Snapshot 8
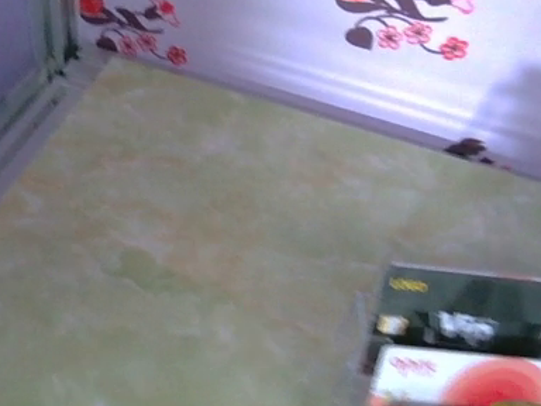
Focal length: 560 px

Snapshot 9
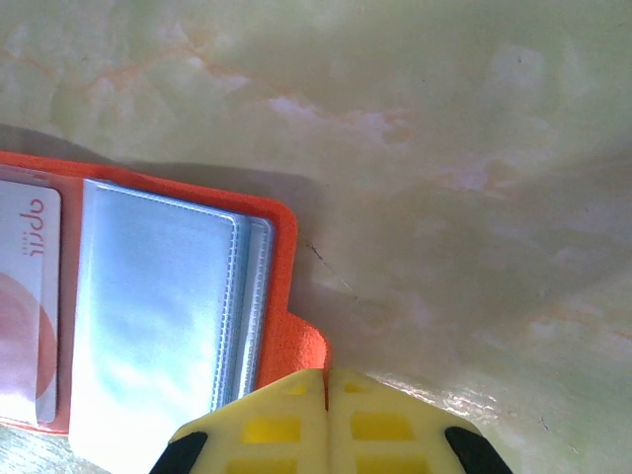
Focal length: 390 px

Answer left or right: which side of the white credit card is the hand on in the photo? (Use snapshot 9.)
right
